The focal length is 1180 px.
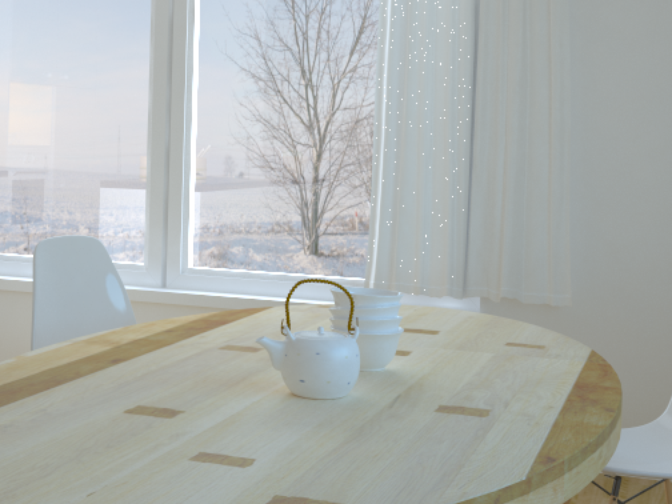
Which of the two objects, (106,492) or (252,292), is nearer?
(106,492)

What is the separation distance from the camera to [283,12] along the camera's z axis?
16.0ft

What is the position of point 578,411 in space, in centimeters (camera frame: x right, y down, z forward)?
(42, 28, 217)

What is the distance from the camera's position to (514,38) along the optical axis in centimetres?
446

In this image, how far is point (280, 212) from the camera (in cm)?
496

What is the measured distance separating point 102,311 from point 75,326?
0.35 ft

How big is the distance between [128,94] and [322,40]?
92 cm

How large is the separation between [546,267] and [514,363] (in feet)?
6.35

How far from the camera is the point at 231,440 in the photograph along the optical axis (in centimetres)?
185

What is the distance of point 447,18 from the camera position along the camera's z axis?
450cm

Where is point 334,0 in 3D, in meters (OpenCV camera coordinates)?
(0.00, -1.04, 4.82)

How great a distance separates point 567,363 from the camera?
265cm

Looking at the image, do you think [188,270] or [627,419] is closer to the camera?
[627,419]

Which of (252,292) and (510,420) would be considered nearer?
(510,420)

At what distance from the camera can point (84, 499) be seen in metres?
1.52

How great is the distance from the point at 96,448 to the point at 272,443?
27 centimetres

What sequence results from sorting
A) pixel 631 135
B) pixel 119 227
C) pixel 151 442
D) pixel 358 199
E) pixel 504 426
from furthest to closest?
pixel 119 227 → pixel 358 199 → pixel 631 135 → pixel 504 426 → pixel 151 442

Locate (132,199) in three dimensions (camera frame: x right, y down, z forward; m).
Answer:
(-0.89, -0.23, 5.15)

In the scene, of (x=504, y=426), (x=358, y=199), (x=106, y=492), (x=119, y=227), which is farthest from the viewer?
(x=119, y=227)

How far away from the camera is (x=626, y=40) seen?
4426 millimetres

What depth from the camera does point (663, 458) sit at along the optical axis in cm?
302

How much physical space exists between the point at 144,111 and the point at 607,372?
3.02 meters

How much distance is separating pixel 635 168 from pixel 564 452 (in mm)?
2754
